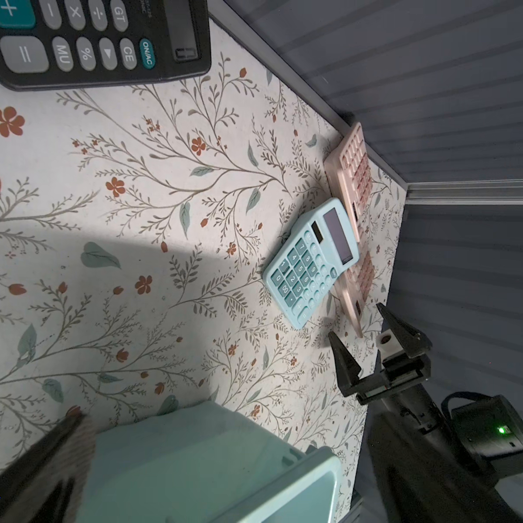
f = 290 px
Operator: Of the light blue calculator at <319, 253> and the black calculator at <52, 44>, is the light blue calculator at <319, 253> the one that isn't nearer the camera?
Robot: yes
Operator: With two side-by-side cameras at this spot, which would have the bigger pixel offset between views: the light blue calculator at <319, 253> or the black calculator at <52, 44>?
Robot: the black calculator
Operator: If the camera were rotated 180 degrees about its viewing axis, would the black calculator at <52, 44> appear to the right of the gripper?
Robot: yes
